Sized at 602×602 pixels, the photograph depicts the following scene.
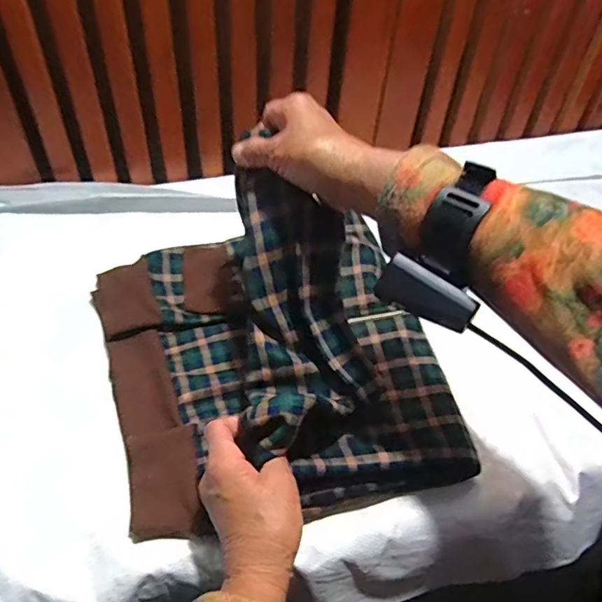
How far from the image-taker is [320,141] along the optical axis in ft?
1.31

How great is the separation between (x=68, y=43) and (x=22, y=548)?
0.49 m

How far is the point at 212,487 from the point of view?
350 millimetres

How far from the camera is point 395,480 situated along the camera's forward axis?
1.423 ft

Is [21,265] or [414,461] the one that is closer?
[414,461]

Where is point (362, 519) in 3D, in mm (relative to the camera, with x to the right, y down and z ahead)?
(57, 203, 454)

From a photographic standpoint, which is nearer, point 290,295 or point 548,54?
point 290,295

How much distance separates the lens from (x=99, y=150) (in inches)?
24.98

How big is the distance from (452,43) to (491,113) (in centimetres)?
12.1

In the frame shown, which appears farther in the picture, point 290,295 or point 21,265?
point 21,265

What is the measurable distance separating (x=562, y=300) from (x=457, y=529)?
0.25 meters

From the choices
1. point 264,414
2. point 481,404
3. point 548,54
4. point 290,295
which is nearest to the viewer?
point 264,414

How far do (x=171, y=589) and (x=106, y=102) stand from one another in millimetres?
519

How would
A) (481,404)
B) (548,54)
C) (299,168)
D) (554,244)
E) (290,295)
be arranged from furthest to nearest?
(548,54)
(481,404)
(290,295)
(299,168)
(554,244)

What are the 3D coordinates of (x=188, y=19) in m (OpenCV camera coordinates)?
(-0.119, -0.284, 0.574)

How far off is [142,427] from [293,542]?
0.20 metres

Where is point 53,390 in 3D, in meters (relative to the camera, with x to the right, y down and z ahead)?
(-0.246, 0.091, 0.487)

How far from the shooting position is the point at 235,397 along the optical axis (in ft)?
1.62

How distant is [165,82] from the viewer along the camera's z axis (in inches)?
23.93

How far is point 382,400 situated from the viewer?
1.583 ft

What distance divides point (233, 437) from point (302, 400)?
6.8cm

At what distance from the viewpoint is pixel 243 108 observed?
0.64 m

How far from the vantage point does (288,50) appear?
0.62 metres
